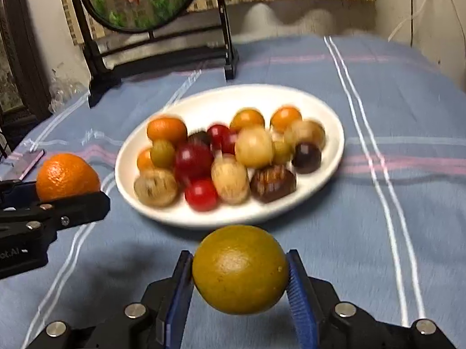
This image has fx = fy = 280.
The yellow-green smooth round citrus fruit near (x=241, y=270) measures 0.038 m across.
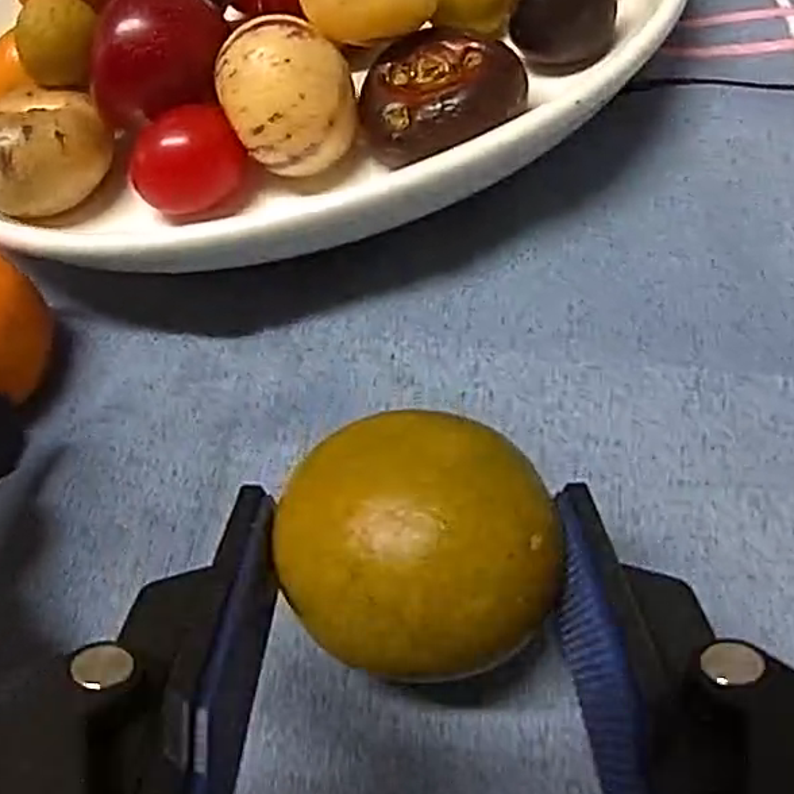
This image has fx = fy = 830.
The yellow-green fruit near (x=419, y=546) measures 0.039 m across.
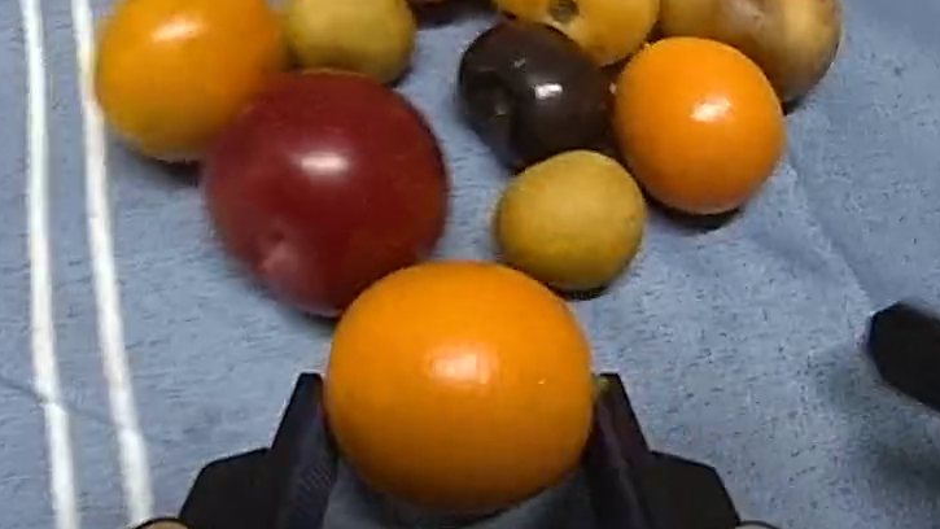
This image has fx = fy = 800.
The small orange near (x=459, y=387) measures 0.037 m across.
